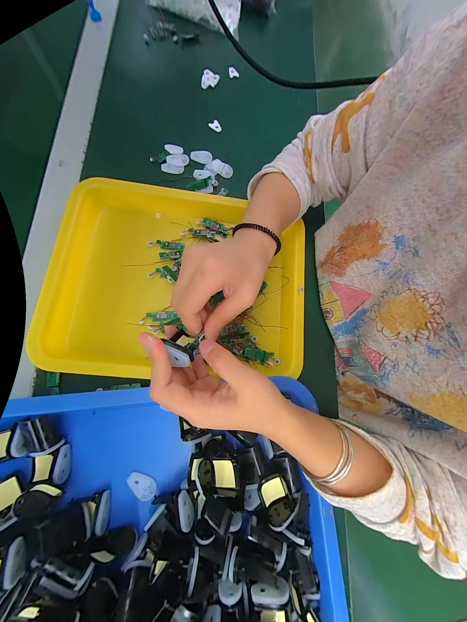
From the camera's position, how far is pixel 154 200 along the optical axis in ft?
0.972

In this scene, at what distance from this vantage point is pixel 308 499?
23.1cm

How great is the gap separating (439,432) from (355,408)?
13.3 cm

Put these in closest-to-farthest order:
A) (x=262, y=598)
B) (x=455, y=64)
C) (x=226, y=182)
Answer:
(x=455, y=64), (x=262, y=598), (x=226, y=182)

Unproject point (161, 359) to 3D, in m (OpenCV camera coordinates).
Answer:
(-0.053, 0.035, 0.146)

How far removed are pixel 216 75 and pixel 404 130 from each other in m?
0.418

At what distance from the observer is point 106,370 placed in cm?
23.4

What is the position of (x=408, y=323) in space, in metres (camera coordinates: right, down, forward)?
(0.171, 0.012, 0.195)

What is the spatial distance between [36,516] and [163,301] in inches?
10.33

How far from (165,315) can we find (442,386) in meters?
0.305

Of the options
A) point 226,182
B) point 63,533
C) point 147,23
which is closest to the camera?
point 63,533

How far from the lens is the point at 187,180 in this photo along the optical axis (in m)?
0.325

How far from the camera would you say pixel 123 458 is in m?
0.243

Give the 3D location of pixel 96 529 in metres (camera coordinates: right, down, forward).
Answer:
(-0.143, 0.229, 0.209)

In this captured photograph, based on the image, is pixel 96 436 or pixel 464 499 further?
pixel 96 436

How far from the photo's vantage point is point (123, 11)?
0.432 meters

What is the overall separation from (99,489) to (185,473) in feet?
0.314

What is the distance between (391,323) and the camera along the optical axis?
205mm

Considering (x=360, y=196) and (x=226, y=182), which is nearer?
(x=360, y=196)

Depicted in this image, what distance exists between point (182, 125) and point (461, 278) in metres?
0.459

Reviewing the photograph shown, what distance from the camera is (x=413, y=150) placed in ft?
0.552

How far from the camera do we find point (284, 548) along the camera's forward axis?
0.671ft

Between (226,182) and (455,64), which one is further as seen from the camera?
(226,182)
